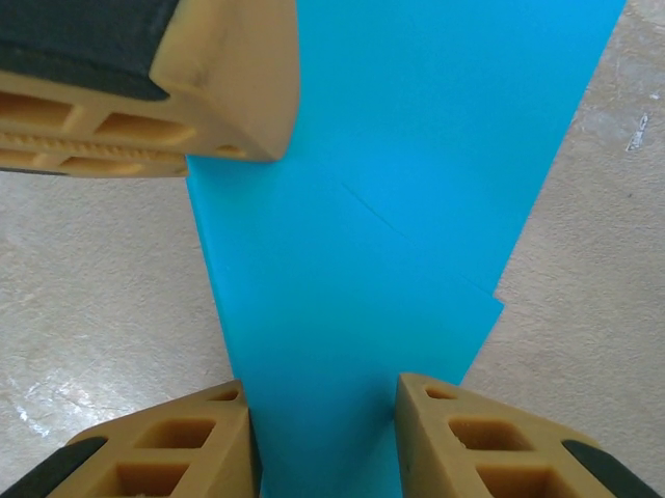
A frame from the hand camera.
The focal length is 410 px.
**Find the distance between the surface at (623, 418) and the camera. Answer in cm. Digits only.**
10.1

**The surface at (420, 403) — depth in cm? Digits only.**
7.6

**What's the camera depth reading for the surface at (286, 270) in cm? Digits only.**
9.6

